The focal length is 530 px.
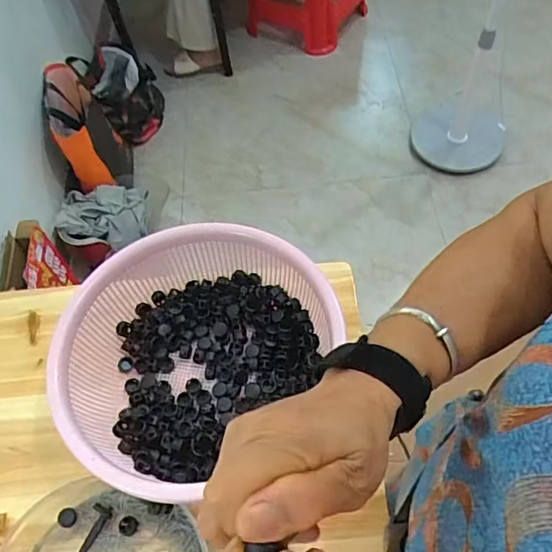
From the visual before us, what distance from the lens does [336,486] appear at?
0.23 meters

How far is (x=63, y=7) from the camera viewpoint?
1712 mm

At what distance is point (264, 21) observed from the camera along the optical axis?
199.7 centimetres

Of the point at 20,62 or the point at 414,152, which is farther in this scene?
the point at 414,152

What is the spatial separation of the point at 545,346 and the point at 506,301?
0.10 metres

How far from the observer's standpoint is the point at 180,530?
50.6 cm

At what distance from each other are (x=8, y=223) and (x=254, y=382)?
121.7 cm

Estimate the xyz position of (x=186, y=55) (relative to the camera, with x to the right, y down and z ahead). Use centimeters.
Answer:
(-31.6, -77.8, 188.1)

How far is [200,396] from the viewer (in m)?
0.58

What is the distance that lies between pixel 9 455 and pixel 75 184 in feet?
3.86

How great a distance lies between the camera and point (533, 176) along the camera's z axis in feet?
6.17

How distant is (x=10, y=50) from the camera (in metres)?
1.45

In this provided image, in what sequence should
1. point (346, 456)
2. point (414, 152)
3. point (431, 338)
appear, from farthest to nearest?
1. point (414, 152)
2. point (431, 338)
3. point (346, 456)

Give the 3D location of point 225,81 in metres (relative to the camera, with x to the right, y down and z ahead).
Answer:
(-0.192, -0.735, 2.014)

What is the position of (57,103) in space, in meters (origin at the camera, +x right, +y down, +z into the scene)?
(-0.626, -0.493, 1.523)

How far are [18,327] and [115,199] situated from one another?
3.242 feet

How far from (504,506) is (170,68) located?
191.5 centimetres

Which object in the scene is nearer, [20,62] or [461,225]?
[20,62]

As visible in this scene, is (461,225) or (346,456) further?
(461,225)

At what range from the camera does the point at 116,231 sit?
1479 mm

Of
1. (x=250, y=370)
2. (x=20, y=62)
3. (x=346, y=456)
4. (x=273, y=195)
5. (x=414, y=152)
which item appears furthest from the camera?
(x=414, y=152)

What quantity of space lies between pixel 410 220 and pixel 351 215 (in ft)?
0.64

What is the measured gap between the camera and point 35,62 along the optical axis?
1.53 metres
